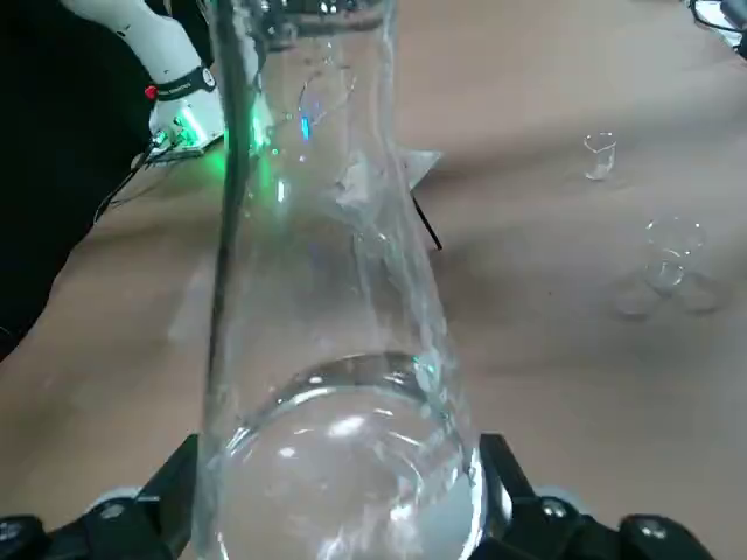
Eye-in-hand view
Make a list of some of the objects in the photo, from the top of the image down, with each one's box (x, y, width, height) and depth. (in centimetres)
1. small clear glass cup: [584, 132, 32, 49], 63.6 cm
2. clear round glass: [644, 216, 62, 79], 49.7 cm

